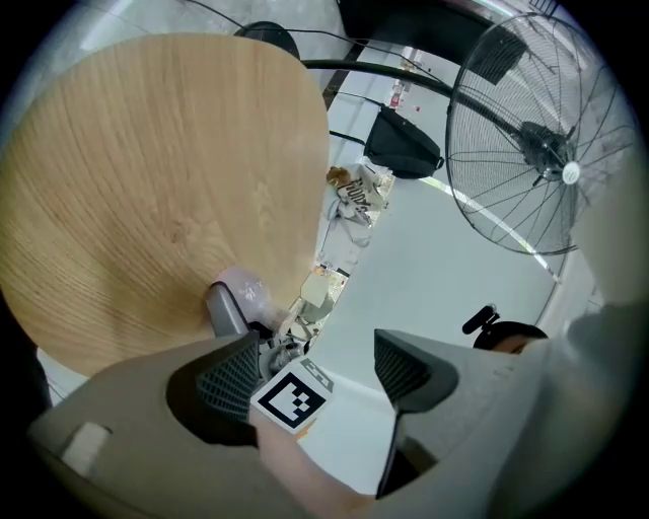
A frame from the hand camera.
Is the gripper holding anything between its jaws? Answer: No, there doesn't appear to be anything held between its jaws.
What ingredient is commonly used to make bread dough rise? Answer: Yeast
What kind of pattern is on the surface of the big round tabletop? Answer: Wood grain
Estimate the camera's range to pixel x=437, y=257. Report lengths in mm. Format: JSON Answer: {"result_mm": 904}
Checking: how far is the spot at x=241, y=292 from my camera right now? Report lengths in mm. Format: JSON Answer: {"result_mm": 174}
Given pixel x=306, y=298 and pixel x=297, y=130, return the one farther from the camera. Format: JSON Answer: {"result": "pixel x=306, y=298"}
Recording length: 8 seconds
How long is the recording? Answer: 8 seconds
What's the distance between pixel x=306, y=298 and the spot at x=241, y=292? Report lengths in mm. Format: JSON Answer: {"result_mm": 528}
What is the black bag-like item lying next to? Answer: It is next to a crumpled bag with dark lettering on it.
